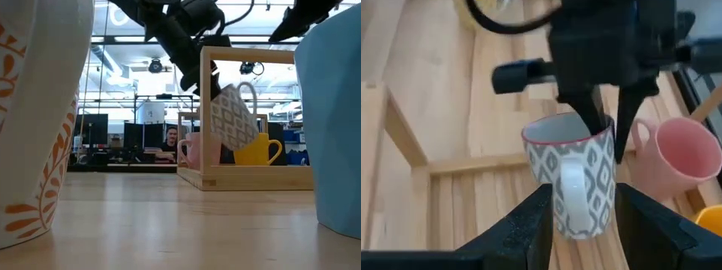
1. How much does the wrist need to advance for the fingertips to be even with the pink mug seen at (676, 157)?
The pink mug seen at (676, 157): 0.256 meters.
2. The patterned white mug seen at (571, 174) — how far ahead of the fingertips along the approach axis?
Looks like 0.089 meters.
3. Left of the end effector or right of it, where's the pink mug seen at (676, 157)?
From what I can see, right.
